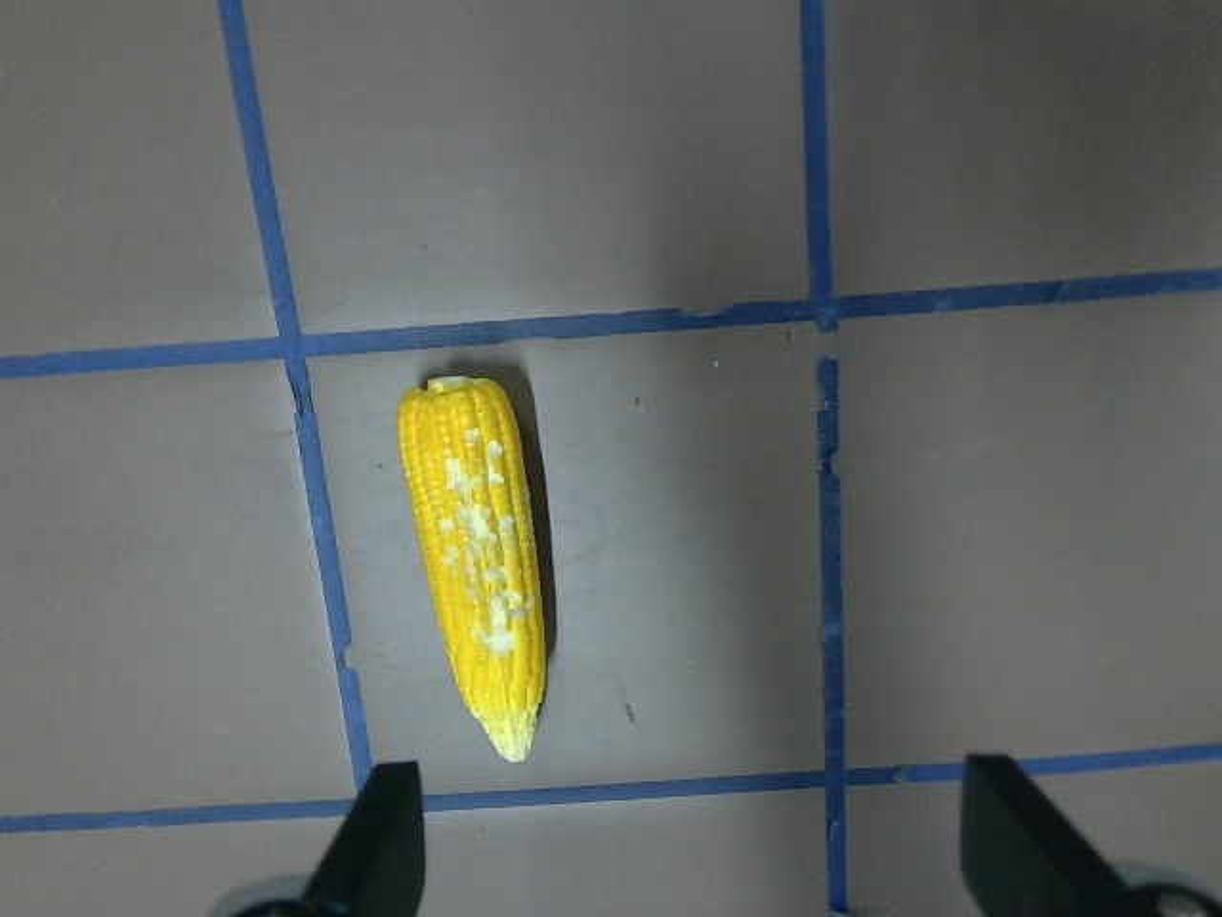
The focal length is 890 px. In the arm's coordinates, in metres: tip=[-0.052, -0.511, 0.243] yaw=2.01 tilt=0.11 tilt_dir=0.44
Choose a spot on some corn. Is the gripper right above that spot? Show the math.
Corn: pixel (461, 444)
Spot straight below the gripper: (646, 464)
Offset right in the picture ≈ -0.077 m
Offset up in the picture ≈ 0.020 m
Picture right, in the arm's axes = (cos(yaw), sin(yaw)) = (cos(2.01), sin(2.01)) = (-0.425, 0.905)
Picture up, in the arm's axes = (-sin(yaw), cos(yaw)) = (-0.905, -0.425)
Move = offset right × picture right + offset up × picture up = -0.077 × (-0.425, 0.905) + 0.020 × (-0.905, -0.425) = (0.015, -0.078) m
Goal = tip + move = (-0.052, -0.511) + (0.015, -0.078) = (-0.037, -0.589) m
Length of the move = √(0.015² + (-0.078)²) = 0.079 m
Lined up (within 0.02 m)? 0.079 ≥ 0.02, so no
